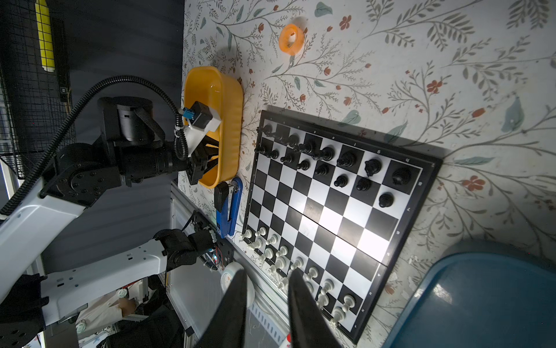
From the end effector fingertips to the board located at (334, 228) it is 23.4cm.
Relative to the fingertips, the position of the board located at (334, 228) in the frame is higher.
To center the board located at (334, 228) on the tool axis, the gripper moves 10.5cm right and 12.5cm down.
